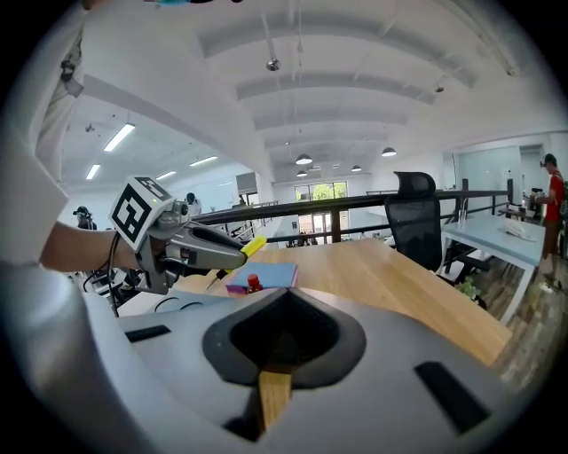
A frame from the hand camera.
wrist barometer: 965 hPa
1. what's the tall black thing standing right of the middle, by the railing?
an office chair
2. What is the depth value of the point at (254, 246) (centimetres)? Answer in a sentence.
The point at (254, 246) lies at roughly 20 cm from the camera.
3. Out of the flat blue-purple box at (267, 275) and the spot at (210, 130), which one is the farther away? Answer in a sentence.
Given the flat blue-purple box at (267, 275) and the spot at (210, 130), the farther one from the lens is the spot at (210, 130).
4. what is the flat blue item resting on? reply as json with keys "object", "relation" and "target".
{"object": "flat blue item", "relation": "on", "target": "wooden table"}
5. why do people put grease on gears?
grease cuts down friction and wear so the gears run smoothly and last longer.
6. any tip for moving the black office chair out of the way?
push it gently by the backrest
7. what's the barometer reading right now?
the barometer reads 965 hPa.
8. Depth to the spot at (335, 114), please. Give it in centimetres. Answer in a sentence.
The camera sees the spot at (335, 114) at a depth of 353 cm.
